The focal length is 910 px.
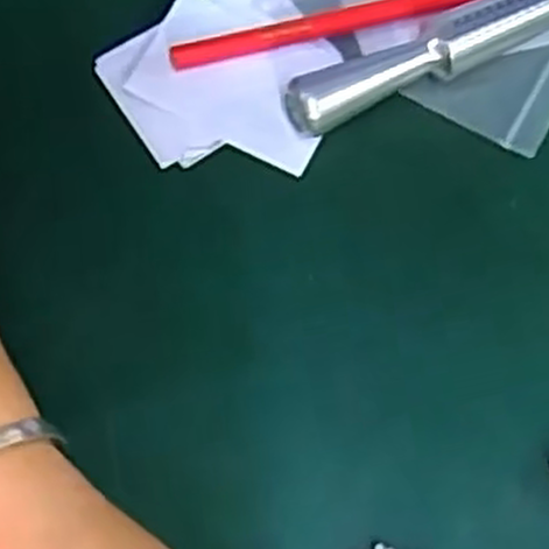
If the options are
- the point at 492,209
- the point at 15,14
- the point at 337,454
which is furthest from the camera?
the point at 15,14

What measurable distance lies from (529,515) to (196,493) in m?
0.11

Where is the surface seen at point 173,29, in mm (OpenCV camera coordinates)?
(-39, -94, 358)

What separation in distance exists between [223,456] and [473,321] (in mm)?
98

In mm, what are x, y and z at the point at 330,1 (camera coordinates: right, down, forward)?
(22, -105, 360)

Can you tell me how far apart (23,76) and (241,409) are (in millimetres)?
161

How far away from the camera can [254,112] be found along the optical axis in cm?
34.8

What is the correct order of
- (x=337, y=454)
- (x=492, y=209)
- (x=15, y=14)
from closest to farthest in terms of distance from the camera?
1. (x=337, y=454)
2. (x=492, y=209)
3. (x=15, y=14)

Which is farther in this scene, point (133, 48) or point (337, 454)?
point (133, 48)

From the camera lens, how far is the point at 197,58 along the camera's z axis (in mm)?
350

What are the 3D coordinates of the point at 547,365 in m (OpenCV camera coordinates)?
(0.095, 0.032, 0.312)

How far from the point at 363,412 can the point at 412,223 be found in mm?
72

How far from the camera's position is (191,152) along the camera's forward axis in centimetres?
34.2

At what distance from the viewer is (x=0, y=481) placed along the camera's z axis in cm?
20.8

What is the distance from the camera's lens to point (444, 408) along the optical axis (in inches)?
11.93

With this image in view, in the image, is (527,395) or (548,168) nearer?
(527,395)

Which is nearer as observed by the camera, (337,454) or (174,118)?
(337,454)

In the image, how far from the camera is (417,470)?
0.966 ft

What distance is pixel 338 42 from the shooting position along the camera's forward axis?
362mm

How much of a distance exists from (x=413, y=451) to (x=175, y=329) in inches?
3.60

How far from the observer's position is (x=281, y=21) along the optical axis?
1.168 feet

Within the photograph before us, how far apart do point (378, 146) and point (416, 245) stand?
4.4 cm

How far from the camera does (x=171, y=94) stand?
349 millimetres
